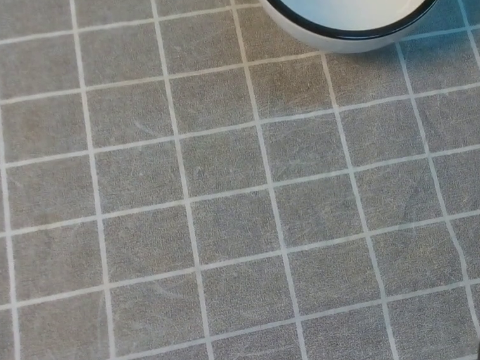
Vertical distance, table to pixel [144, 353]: 0.0 in
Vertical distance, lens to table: 12.6 in
